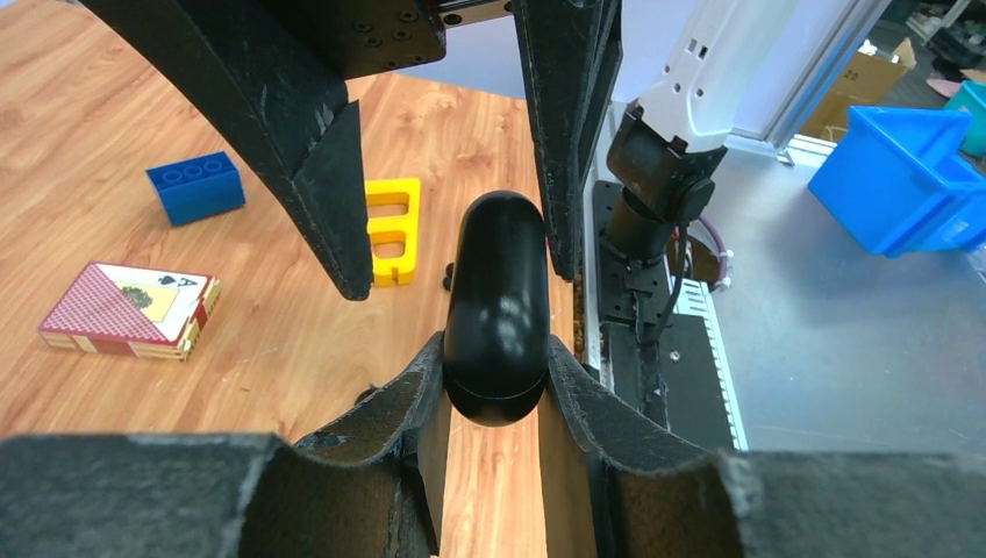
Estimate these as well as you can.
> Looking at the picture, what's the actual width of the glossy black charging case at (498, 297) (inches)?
~0.9 inches.
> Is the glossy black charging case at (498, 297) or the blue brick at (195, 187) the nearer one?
The glossy black charging case.
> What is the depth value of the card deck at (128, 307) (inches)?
~13.9 inches.
